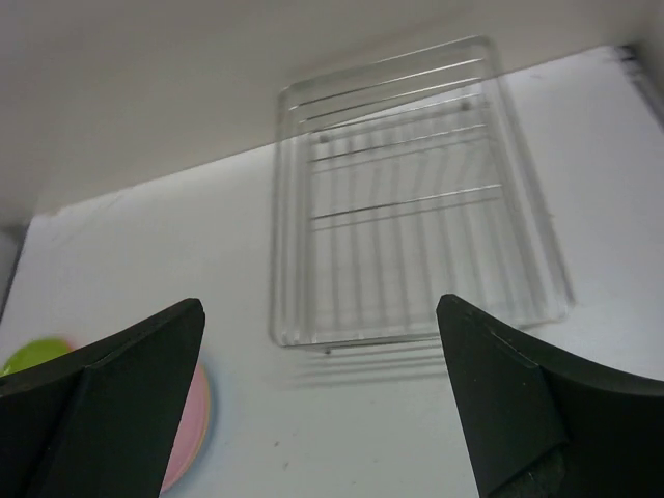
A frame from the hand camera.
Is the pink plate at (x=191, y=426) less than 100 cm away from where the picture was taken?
yes
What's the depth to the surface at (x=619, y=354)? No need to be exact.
around 44 cm
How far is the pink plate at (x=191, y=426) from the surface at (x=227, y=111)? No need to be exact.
around 48 cm
